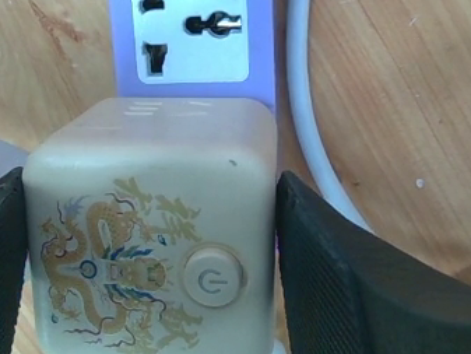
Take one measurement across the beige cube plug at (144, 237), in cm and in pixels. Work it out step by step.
Actual span: about 5.4 cm
Edges: (29, 235), (273, 240)
Span in pixels = sqrt((273 - 29)^2 + (240 - 235)^2) = 244 px
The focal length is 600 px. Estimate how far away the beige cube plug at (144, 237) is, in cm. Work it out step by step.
Distance = focal length * actual span / span in pixels = 600 * 5.4 / 244 = 13.3 cm
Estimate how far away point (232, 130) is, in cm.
13.7
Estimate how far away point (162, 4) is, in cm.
17.8
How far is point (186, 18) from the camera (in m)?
0.178
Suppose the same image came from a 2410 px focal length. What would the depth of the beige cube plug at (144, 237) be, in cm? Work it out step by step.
Distance = focal length * actual span / span in pixels = 2410 * 5.4 / 244 = 53.3 cm
